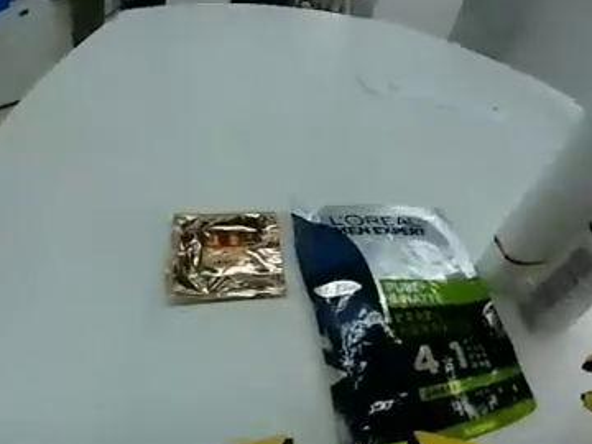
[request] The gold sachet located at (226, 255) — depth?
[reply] ~18.8 centimeters
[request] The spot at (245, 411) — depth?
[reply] ~13.0 centimeters
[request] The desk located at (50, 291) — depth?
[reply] ~15.4 centimeters
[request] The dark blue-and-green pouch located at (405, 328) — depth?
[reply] ~16.5 centimeters
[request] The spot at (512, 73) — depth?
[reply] ~85.0 centimeters
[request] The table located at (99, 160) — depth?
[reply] ~23.7 centimeters
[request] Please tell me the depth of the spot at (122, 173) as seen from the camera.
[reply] ~22.9 centimeters
